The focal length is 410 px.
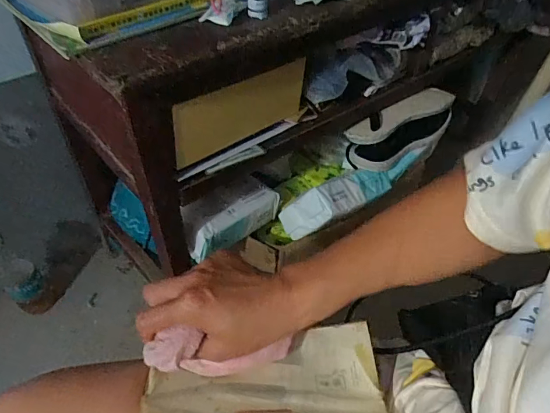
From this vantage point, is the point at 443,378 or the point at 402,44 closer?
the point at 443,378

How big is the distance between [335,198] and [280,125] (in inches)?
5.51

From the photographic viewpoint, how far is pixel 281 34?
0.443 m

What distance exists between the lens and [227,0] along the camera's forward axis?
44.8 centimetres

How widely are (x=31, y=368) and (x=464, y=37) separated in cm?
109.1

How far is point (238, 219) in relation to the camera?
0.628 m

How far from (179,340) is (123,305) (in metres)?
0.639

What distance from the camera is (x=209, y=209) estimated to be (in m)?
0.601

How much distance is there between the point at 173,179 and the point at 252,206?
18.8cm

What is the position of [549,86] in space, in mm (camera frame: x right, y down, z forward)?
(600, -262, 897)

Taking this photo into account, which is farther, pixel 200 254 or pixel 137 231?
pixel 137 231

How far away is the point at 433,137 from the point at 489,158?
494mm

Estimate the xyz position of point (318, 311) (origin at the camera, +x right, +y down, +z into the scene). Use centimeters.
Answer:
(3.5, 8.4, 33.1)

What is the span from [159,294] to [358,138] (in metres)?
0.442

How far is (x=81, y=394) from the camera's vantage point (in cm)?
36.5

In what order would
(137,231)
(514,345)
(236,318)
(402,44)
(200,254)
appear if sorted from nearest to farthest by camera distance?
(514,345) → (236,318) → (200,254) → (402,44) → (137,231)

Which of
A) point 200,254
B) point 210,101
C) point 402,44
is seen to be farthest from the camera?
point 402,44

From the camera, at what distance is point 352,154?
2.368 feet

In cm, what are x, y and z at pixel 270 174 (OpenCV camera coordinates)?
(-0.8, -5.7, 74.0)

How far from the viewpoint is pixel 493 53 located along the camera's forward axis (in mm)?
961

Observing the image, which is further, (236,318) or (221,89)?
(221,89)

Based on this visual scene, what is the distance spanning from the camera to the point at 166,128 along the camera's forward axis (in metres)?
0.441

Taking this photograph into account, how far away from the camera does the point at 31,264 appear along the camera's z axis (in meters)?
0.823
